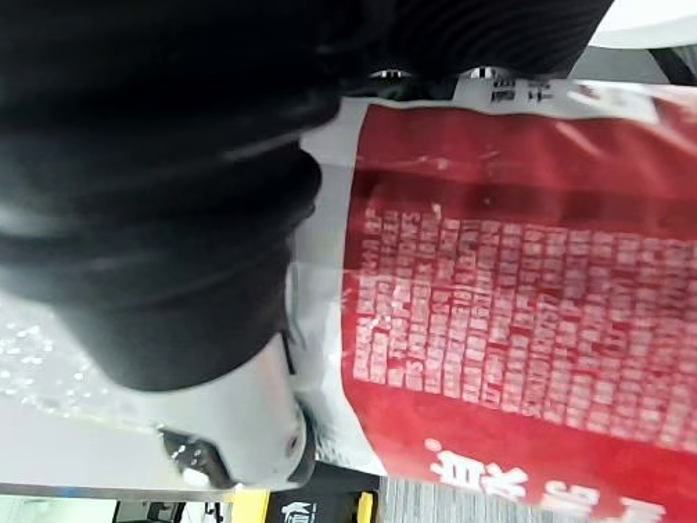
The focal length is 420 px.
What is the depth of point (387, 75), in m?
0.075
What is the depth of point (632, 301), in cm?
6.5
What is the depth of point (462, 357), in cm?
7.3
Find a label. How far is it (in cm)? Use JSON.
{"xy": [592, 307], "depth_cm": 6.6}
